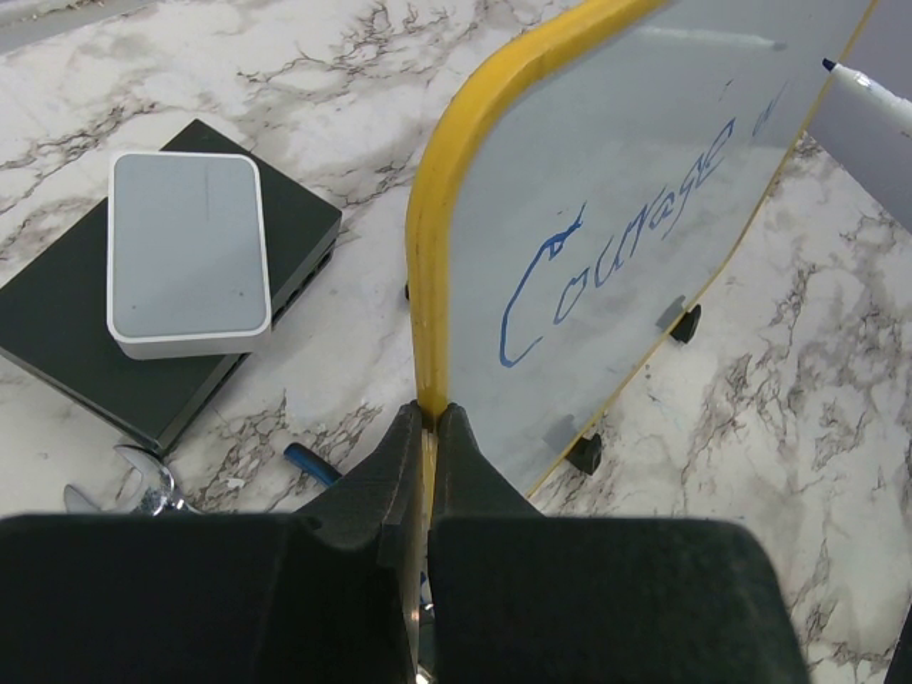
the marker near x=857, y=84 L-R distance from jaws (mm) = right 170
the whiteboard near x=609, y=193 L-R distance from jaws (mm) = right 46
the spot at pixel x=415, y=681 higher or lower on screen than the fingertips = lower
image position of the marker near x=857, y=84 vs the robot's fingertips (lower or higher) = higher
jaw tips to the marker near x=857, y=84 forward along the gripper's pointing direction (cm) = 14.8
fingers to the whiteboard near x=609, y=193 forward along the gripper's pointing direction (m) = 0.046
